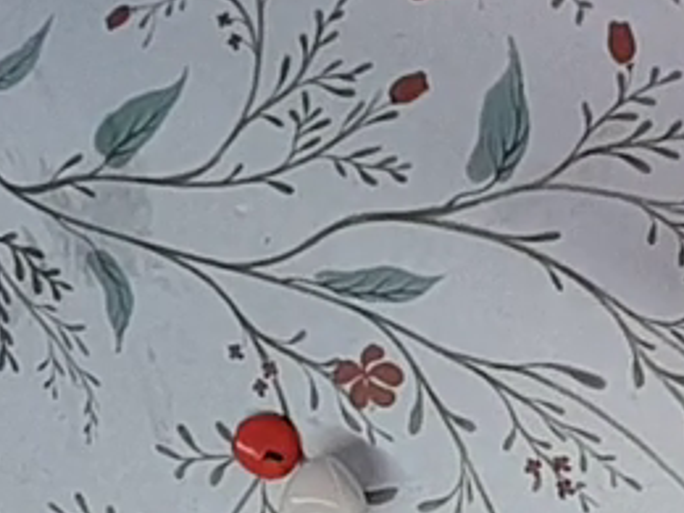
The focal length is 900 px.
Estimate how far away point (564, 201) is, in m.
0.188
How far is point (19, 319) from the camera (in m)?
0.242
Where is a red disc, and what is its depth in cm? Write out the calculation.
Location: (267, 440)
Endpoints: (235, 445), (301, 445)
Apparent span = 301 − 235 = 66 px
True span ≈ 1.6 cm
Distance = focal length × true span ÷ apparent span = 900 × 1.6 ÷ 66 = 21.8 cm
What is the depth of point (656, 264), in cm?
18.0
